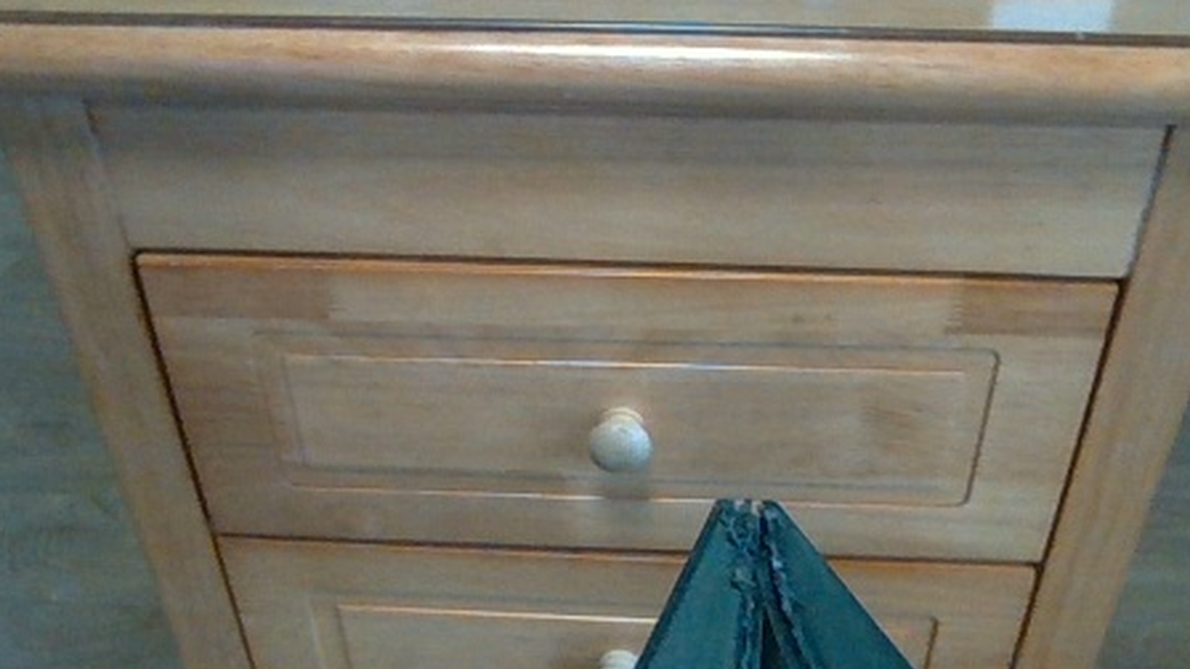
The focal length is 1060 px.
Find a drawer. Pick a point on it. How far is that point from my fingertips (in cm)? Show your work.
Where the fingertips would meet: pixel (717, 526), depth ≈ 10.0 cm
Drawer: pixel (362, 402), depth ≈ 43.5 cm
Forward = object depth - fingertip depth = 43.5 - 10.0 = 33.5 cm
Right of the fingertips ≈ -12.0 cm
Down from the fingertips ≈ 2.4 cm
Total distance = sqrt(forward^2 + right^2 + down^2) = sqrt(33.5^2 + (-12.0)^2 + 2.4^2) = 35.7 cm
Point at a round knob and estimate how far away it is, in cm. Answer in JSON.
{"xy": [622, 447], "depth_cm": 42.0}
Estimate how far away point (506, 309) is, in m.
0.406
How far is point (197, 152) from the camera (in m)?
0.378
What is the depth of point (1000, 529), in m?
0.462
